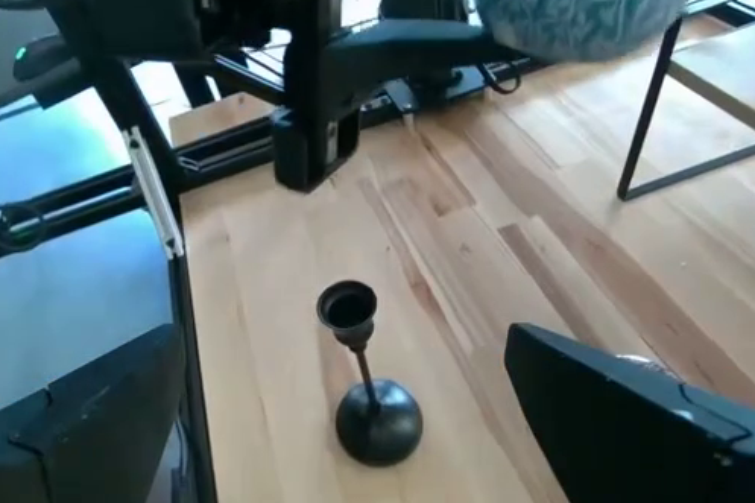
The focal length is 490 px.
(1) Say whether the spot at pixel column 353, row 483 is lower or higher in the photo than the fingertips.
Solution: lower
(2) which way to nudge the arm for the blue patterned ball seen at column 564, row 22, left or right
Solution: right
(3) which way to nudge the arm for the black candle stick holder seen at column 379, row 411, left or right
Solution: right
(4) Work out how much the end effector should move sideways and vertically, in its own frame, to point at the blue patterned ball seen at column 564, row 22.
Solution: right by 6.4 cm, up by 6.9 cm
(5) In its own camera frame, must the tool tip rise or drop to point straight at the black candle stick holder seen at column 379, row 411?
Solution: down
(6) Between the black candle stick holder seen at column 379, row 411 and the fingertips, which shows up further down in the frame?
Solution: the black candle stick holder seen at column 379, row 411
